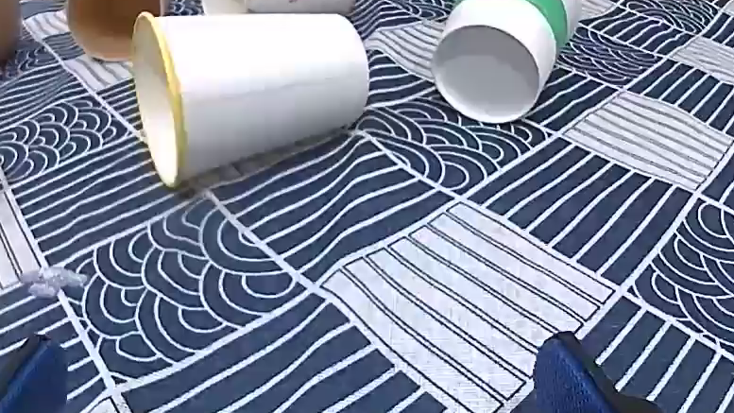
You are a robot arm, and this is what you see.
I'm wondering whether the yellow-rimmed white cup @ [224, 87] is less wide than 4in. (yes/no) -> Yes.
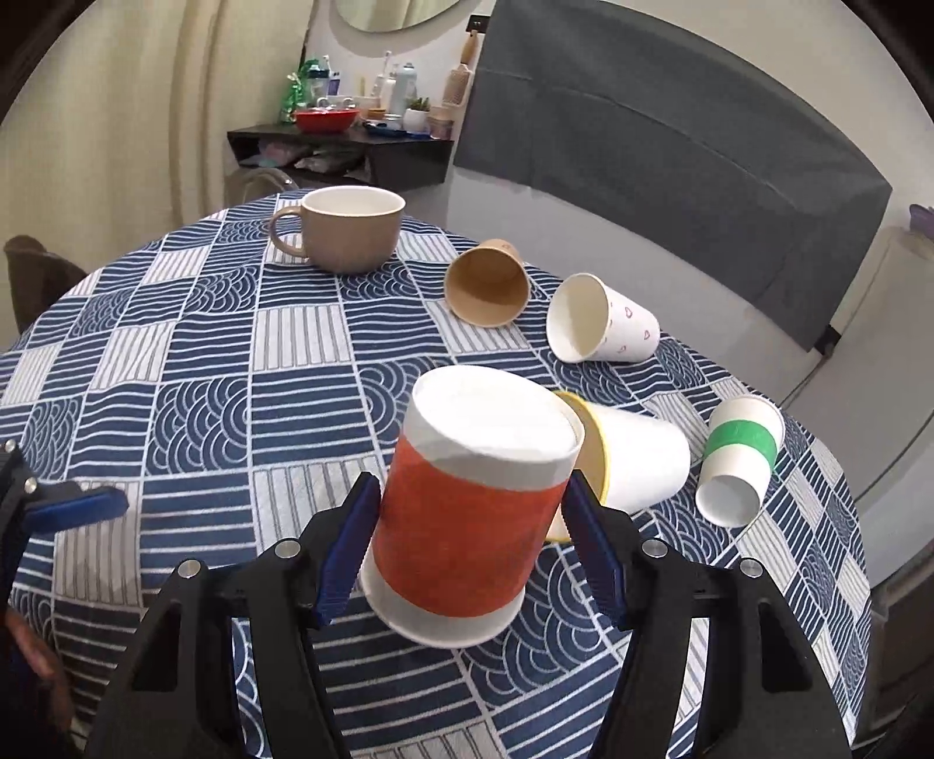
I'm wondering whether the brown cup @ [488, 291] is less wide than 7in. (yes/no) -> Yes.
